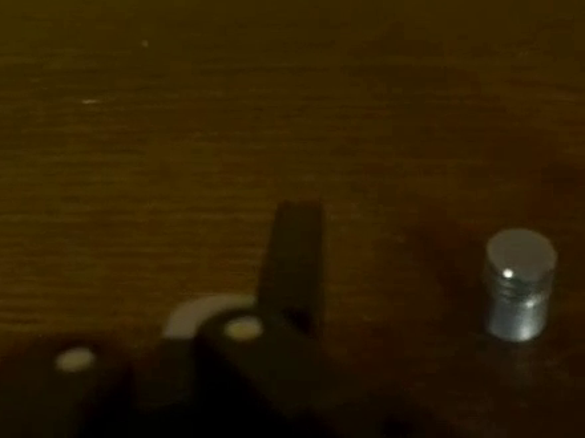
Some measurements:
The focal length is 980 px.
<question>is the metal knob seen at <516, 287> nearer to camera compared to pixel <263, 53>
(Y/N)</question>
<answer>Y</answer>
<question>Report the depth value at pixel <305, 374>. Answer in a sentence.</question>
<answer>I'd estimate 10.7 cm.</answer>
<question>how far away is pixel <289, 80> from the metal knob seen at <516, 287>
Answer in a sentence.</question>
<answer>It's about 9.1 cm.</answer>
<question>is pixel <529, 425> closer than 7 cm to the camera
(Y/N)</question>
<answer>N</answer>
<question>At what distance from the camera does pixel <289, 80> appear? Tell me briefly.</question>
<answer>Maybe 23.3 cm.</answer>
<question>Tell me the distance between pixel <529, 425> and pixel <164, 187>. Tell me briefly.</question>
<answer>9.0 cm or so.</answer>
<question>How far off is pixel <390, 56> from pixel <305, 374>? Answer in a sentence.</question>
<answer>My estimate is 14.5 cm.</answer>
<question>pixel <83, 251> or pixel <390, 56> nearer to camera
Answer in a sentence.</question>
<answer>Pixel <83, 251> is in front.</answer>
